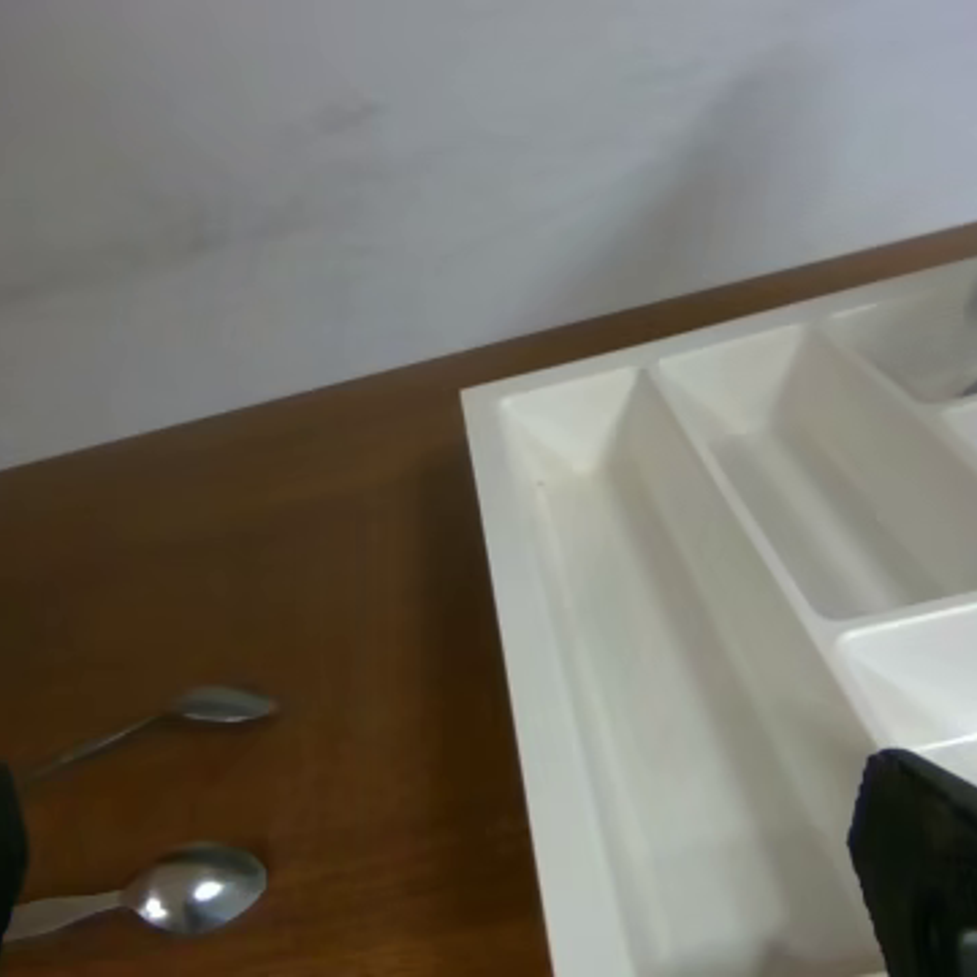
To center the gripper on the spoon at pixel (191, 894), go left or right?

left

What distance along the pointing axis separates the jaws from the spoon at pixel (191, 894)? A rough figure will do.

13 cm

